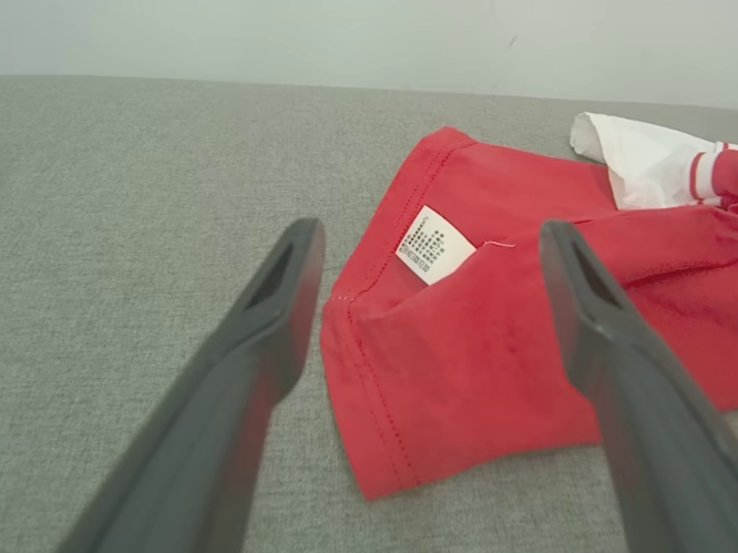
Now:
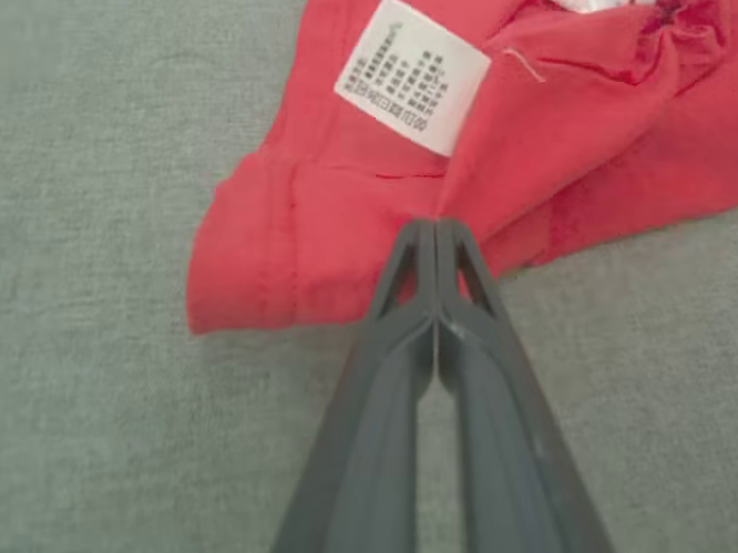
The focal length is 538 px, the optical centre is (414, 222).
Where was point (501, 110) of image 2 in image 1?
hidden
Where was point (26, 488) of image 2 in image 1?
out of view
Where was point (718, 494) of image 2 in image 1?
out of view
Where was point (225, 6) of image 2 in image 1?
[367, 223]
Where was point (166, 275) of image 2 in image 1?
[339, 470]
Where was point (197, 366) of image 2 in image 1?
out of view
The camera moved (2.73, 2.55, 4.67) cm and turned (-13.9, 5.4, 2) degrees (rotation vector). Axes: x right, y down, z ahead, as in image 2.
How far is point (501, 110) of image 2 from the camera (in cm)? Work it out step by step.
In image 1: hidden, so can't triangulate
Depth ≈ 13.6 cm
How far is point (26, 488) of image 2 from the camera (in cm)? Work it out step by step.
In image 1: out of view, so can't triangulate
Depth ≈ 11.6 cm
